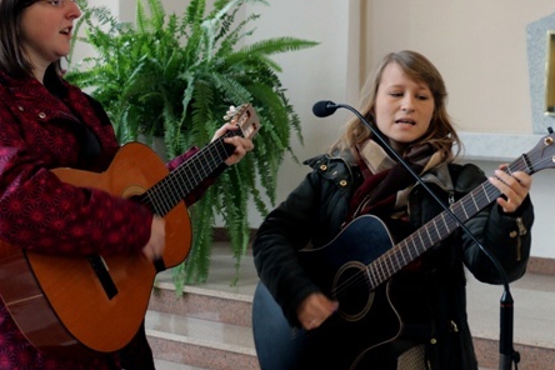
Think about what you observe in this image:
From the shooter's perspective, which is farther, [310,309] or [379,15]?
[379,15]

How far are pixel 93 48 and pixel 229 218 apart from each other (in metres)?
1.32

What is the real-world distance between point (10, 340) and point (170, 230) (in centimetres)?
42

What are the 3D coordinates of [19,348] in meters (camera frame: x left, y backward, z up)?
(0.46, -1.66, -0.29)

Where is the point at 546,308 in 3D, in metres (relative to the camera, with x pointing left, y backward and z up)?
(-1.14, -3.97, -0.52)

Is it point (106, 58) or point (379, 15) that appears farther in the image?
point (379, 15)

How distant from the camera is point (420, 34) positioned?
17.2 ft

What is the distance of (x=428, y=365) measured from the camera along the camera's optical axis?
190cm

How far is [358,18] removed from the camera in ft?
17.5

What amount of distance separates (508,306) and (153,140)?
3.03m

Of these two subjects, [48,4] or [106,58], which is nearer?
[48,4]

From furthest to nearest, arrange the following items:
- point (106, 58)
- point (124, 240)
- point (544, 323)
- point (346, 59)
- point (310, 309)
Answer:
point (346, 59)
point (106, 58)
point (544, 323)
point (310, 309)
point (124, 240)

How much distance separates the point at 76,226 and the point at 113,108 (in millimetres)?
2762

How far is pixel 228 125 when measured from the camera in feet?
6.62

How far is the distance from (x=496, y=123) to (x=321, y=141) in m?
0.96

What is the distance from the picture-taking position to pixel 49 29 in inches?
67.8

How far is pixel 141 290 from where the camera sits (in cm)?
179

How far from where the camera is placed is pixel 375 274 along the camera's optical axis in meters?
1.91

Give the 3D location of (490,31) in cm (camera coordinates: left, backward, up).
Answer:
(-115, -502, 82)

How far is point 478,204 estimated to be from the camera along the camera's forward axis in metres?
1.75

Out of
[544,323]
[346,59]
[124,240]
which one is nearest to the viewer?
[124,240]

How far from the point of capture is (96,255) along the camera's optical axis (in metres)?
1.69

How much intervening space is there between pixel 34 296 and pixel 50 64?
19.6 inches
